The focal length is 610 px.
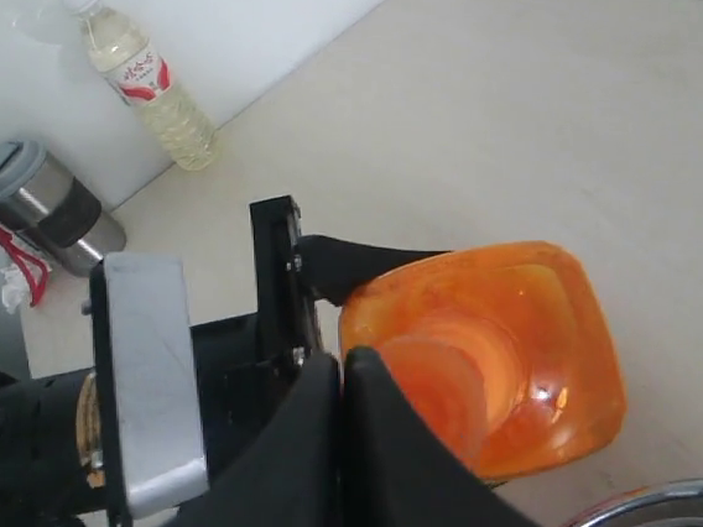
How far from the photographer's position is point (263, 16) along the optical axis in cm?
69.5

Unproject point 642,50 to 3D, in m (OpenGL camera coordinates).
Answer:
(0.228, 0.167, -0.474)

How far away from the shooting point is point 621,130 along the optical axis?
1.432 feet

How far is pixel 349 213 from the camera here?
50.8 centimetres

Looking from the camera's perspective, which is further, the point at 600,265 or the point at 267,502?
the point at 600,265

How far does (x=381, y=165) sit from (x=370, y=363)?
42.6 centimetres

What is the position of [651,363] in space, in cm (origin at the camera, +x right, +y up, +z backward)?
(16.2, -5.4, -33.6)

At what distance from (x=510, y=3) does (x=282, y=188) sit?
0.939ft

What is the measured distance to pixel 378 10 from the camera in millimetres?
690

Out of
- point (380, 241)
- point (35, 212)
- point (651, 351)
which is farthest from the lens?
point (35, 212)

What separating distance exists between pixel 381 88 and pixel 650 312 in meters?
0.344

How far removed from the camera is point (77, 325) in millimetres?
570

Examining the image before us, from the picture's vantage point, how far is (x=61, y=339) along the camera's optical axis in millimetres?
568

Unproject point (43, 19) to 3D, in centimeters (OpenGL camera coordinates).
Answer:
(-29.4, 23.4, -57.7)

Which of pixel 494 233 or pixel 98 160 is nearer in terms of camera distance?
pixel 494 233

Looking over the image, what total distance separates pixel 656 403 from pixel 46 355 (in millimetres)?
496

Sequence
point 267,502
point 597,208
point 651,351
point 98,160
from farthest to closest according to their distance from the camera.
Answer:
1. point 98,160
2. point 597,208
3. point 651,351
4. point 267,502

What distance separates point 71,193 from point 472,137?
374mm

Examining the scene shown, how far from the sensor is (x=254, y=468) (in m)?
0.078

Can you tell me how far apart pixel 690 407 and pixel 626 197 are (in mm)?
146

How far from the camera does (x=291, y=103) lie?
25.55 inches

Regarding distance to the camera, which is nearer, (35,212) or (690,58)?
(690,58)

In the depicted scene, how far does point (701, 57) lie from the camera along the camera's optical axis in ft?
1.460
